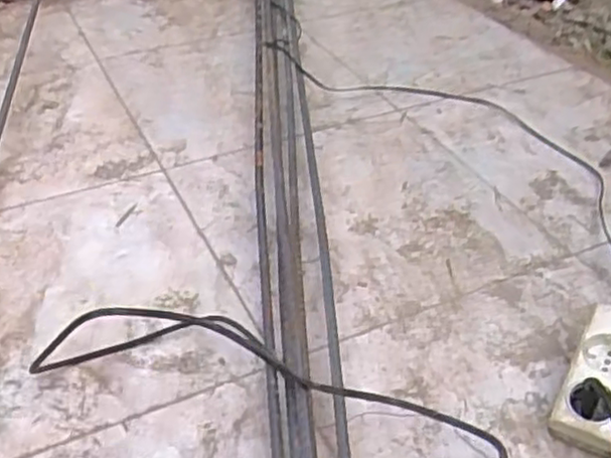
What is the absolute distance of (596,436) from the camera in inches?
25.25

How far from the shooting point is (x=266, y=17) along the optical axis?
1331 mm

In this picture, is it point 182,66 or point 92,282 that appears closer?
point 92,282

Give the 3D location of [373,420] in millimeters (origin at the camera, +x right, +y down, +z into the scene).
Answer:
(65, 182, 691)

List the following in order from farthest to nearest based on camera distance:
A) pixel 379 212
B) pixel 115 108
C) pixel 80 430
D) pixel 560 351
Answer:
pixel 115 108 → pixel 379 212 → pixel 560 351 → pixel 80 430

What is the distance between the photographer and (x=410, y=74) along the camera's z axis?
4.201 ft

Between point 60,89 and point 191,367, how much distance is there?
710mm

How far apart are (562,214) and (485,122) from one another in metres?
0.250

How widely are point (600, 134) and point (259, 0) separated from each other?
68.8 centimetres

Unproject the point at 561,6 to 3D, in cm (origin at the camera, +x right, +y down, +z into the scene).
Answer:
(59.7, -52.0, 167.5)

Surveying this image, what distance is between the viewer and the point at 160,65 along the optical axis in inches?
52.89

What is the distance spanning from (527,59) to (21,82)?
0.916 meters

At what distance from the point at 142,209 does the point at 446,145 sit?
46.7 cm

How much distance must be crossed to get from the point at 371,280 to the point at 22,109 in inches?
27.51

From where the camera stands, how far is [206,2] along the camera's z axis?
1.589 m

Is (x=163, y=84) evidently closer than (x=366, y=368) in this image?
No

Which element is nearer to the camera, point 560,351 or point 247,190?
point 560,351

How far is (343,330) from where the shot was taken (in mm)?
789

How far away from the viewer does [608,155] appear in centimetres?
106.9

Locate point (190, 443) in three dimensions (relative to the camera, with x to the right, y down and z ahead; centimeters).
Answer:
(-10.8, 20.1, 67.6)

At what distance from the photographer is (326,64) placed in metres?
1.272

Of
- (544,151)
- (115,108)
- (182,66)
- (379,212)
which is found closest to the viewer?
(379,212)

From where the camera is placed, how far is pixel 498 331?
0.787 m
